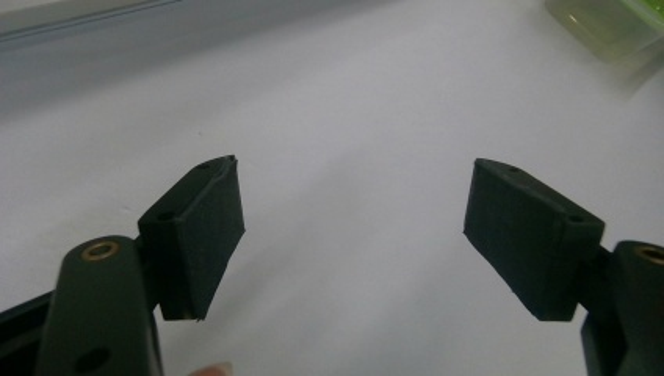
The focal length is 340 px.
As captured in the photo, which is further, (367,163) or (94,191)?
(367,163)

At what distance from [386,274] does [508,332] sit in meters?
0.065

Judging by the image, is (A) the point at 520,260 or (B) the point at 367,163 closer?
(A) the point at 520,260

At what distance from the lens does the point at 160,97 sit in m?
0.166

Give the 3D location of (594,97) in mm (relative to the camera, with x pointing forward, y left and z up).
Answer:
(272, -213, 72)

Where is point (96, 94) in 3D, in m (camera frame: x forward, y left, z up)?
(0.158, 0.110, 0.043)

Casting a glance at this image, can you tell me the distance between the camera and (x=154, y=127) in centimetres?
15.8

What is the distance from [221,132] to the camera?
167 mm

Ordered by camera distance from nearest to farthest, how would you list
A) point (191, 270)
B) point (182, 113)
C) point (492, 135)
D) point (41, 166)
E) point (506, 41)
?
point (191, 270)
point (41, 166)
point (182, 113)
point (492, 135)
point (506, 41)

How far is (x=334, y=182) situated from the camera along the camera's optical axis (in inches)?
6.73

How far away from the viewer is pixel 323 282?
0.480 ft

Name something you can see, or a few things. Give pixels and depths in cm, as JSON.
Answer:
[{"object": "container", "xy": [608, 24], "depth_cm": 29.7}]

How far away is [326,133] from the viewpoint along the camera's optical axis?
0.184m

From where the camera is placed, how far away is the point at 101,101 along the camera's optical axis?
15.7 centimetres

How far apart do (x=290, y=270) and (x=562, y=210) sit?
103 millimetres

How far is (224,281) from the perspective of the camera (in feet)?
0.445

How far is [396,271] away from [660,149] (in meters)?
0.258

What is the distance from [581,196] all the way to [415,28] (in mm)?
161
